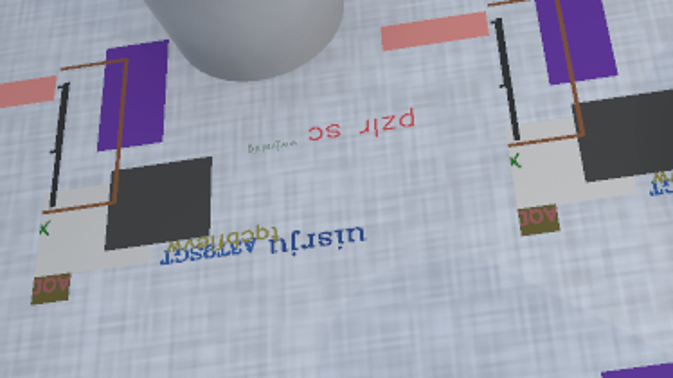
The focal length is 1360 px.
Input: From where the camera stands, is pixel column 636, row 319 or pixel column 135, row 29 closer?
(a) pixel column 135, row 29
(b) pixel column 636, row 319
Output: (b) pixel column 636, row 319
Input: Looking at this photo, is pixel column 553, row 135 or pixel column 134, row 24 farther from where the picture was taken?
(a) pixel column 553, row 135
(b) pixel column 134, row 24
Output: (b) pixel column 134, row 24
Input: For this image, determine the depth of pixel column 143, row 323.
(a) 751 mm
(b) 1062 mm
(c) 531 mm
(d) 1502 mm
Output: (c) 531 mm
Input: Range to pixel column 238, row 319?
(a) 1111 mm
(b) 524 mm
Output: (b) 524 mm
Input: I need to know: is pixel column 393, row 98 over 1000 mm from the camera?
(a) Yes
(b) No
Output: (b) No
